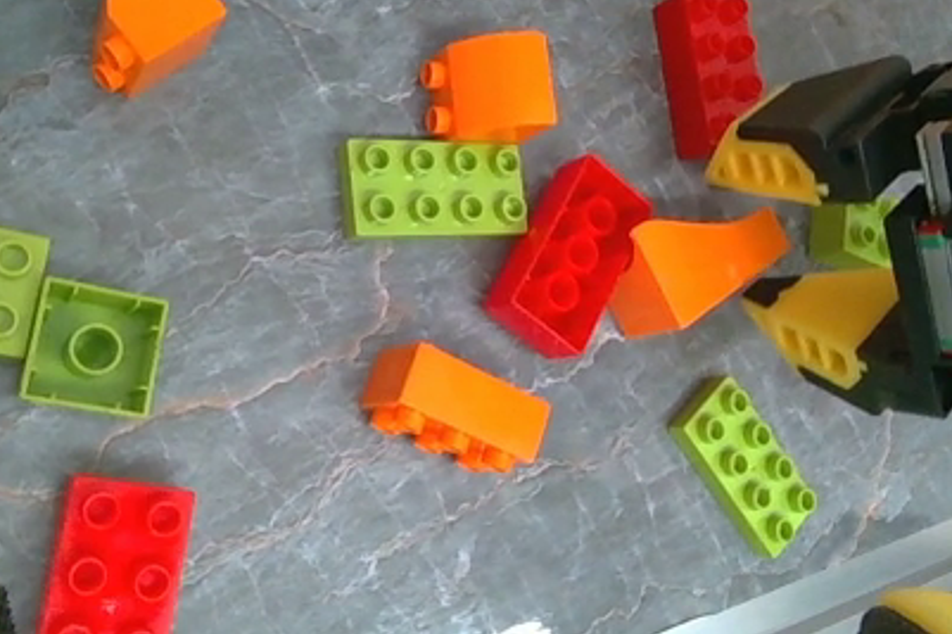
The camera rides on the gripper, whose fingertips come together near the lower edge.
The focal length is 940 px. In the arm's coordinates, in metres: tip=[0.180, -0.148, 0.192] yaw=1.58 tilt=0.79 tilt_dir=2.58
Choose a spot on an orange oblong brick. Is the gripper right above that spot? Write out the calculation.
Orange oblong brick: pixel (459, 411)
Spot straight below the gripper: (131, 533)
Gap right in the picture ≈ 0.089 m
Gap up in the picture ≈ 0.031 m
Picture right, in the arm's axes = (cos(yaw), sin(yaw)) = (cos(1.58), sin(1.58)) = (-0.009, 1.000)
Picture up, in the arm's axes = (-sin(yaw), cos(yaw)) = (-1.000, -0.009)
Move = gap right × picture right + gap up × picture up = 0.089 × (-0.009, 1.000) + 0.031 × (-1.000, -0.009) = (-0.032, 0.089) m
Target = tip + move = (0.180, -0.148) + (-0.032, 0.089) = (0.148, -0.059) m
Distance to move = √((-0.032)² + 0.089²) = 0.095 m
Lined up (within 0.02 m)? 0.095 ≥ 0.02, so no
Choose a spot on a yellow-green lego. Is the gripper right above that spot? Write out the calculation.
Yellow-green lego: pixel (722, 435)
Spot straight below the gripper: (131, 533)
Gap right in the picture ≈ 0.207 m
Gap up in the picture ≈ 0.025 m
Picture right, in the arm's axes = (cos(yaw), sin(yaw)) = (cos(1.58), sin(1.58)) = (-0.009, 1.000)
Picture up, in the arm's axes = (-sin(yaw), cos(yaw)) = (-1.000, -0.009)
Move = gap right × picture right + gap up × picture up = 0.207 × (-0.009, 1.000) + 0.025 × (-1.000, -0.009) = (-0.027, 0.207) m
Target = tip + move = (0.180, -0.148) + (-0.027, 0.207) = (0.153, 0.059) m
Distance to move = √((-0.027)² + 0.207²) = 0.209 m
Lined up (within 0.02 m)? 0.209 ≥ 0.02, so no
